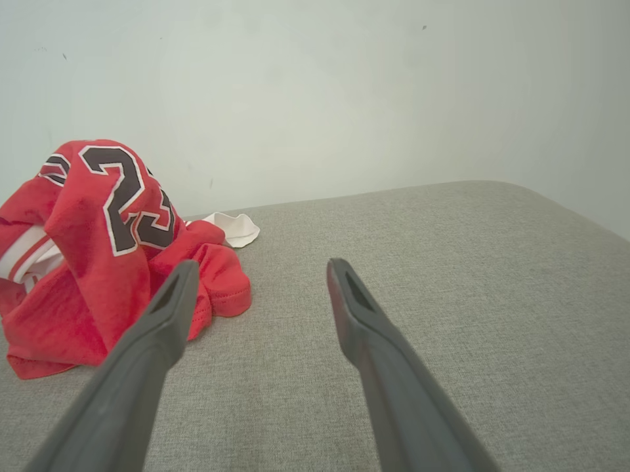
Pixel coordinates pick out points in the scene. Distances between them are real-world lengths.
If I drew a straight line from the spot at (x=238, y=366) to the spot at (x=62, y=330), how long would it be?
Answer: 12.5 centimetres
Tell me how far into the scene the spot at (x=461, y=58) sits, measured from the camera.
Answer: 55.4 centimetres
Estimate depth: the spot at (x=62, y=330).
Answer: 19.4 centimetres
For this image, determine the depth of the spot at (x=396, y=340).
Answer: 7.8 centimetres
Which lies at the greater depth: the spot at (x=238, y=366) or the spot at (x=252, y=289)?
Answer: the spot at (x=252, y=289)
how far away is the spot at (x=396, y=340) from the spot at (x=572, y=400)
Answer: 17.5 centimetres
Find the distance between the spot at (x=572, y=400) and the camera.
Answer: 18.2 centimetres
